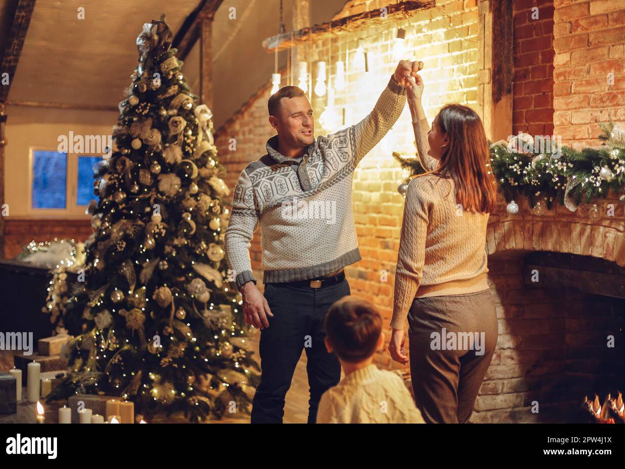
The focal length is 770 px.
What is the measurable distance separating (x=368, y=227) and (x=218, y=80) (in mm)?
4448

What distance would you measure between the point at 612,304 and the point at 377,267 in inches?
73.0

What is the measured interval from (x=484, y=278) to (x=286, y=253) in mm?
696

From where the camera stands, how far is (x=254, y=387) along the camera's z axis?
5.01 metres

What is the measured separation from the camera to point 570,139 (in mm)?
4038

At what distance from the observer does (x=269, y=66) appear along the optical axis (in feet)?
28.0

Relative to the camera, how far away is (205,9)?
8.88 m

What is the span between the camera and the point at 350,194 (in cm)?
290

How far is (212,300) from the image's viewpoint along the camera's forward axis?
4661mm

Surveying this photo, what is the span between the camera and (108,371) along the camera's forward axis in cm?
456

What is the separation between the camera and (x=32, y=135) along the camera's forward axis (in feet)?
33.8

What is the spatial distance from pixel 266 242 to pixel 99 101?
831 cm

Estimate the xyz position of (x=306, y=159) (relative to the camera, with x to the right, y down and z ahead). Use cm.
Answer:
(-2, -28, 284)

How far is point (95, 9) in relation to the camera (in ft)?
27.8

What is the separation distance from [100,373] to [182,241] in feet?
3.20

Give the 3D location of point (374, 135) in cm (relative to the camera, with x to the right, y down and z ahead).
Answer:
(24, -38, 291)

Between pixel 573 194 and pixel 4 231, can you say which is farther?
pixel 4 231

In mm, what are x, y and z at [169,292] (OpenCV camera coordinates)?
(-835, 339, 4476)

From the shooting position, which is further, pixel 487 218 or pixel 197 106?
pixel 197 106

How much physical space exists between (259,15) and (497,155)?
5546 millimetres
